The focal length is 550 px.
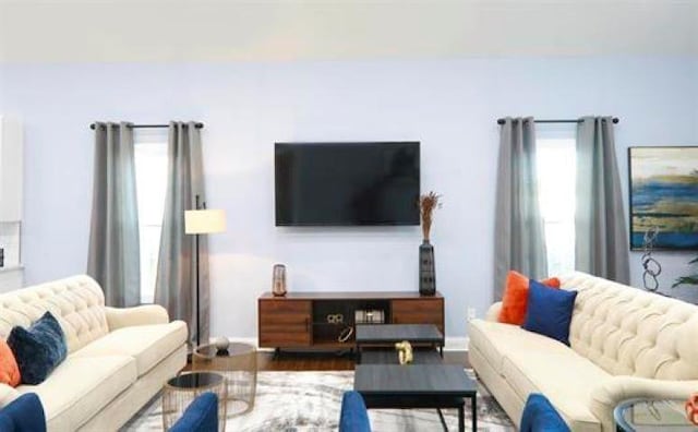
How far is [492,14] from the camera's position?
523 cm

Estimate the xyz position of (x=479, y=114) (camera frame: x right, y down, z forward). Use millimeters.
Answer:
(1353, -1059, 5695)

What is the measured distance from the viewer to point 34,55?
18.7ft

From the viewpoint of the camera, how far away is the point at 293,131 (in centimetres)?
572

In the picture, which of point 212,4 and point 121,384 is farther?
point 212,4

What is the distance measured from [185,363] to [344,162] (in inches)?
95.8

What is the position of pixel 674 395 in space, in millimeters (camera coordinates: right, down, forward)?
(1408, 776, 2373)

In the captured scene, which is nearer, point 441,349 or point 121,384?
point 121,384

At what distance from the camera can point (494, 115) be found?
18.7 feet

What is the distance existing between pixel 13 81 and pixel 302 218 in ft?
11.2

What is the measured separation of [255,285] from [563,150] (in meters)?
3.52

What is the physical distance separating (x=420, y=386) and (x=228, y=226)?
11.1 feet

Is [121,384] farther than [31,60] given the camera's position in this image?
No

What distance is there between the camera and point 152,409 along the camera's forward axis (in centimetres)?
391

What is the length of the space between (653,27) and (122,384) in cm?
563

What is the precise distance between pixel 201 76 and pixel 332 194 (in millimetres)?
1858

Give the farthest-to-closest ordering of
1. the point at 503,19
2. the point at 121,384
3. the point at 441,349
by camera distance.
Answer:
the point at 503,19
the point at 441,349
the point at 121,384

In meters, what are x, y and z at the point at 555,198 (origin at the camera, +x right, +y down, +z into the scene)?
(2.18, -0.19, 5.78)

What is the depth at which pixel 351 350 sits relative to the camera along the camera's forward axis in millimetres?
5371

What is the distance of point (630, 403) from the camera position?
7.54 ft

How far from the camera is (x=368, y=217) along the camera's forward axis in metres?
5.60

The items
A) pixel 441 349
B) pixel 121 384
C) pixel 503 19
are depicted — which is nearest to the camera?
pixel 121 384

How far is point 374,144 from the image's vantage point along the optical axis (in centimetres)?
558
